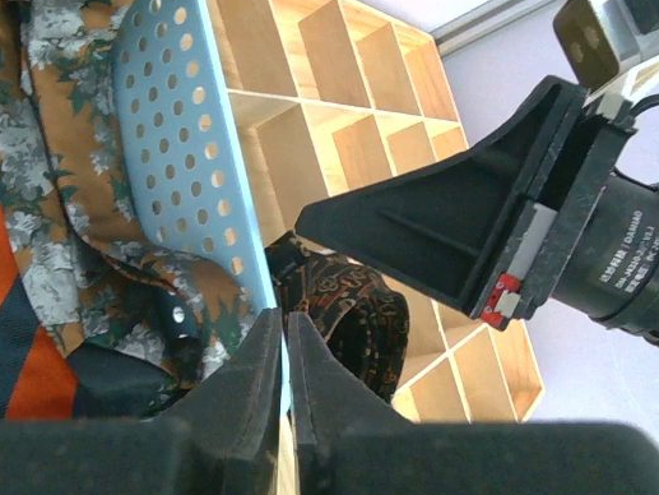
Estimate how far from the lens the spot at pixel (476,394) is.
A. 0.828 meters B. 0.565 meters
B. 0.565 meters
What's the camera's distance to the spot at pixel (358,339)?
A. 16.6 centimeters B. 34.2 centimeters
B. 34.2 centimeters
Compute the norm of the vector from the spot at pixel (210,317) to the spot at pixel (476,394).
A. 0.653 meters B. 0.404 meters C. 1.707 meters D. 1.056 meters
B. 0.404 meters
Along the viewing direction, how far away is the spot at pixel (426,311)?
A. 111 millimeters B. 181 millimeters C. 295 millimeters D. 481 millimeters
D. 481 millimeters
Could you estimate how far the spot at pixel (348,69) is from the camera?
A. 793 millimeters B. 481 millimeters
B. 481 millimeters
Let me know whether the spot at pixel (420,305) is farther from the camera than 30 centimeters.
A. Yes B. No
A. Yes
